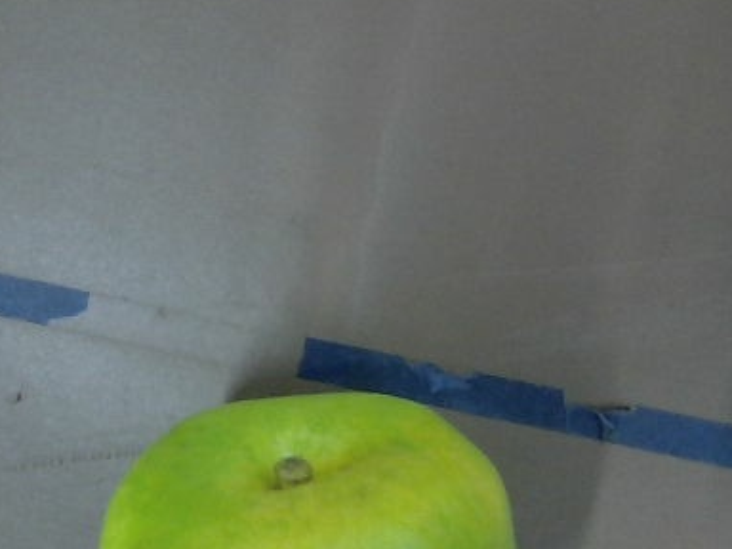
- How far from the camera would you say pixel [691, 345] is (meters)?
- around 0.198 meters
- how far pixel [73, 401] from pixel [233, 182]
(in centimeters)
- around 6.5 centimeters
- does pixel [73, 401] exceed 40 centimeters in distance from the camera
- no
